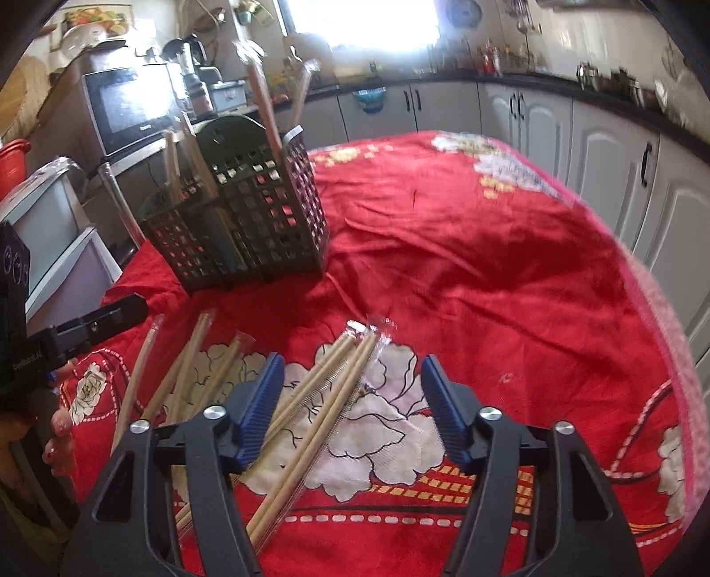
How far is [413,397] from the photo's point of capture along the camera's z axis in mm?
146

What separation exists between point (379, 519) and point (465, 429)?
78mm

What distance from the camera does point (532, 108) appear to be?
0.761 meters

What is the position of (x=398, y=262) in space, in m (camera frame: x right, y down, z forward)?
(0.037, -0.024, 0.218)

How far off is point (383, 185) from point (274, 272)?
194 millimetres

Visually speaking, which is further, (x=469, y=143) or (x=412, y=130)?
(x=412, y=130)

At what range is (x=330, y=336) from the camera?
19.4 cm

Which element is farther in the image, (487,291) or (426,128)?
(426,128)

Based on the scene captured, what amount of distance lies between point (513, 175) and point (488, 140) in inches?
9.02

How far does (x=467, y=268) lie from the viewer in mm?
201

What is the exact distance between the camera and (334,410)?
0.149 metres

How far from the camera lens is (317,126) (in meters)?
1.352

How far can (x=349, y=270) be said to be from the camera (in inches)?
8.92

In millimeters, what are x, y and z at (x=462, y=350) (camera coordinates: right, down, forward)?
(69, 37, 158)

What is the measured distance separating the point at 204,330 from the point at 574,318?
0.993 feet

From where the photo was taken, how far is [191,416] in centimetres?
15.8

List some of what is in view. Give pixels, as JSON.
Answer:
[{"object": "microwave", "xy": [129, 107]}]

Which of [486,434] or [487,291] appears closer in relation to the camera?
[486,434]
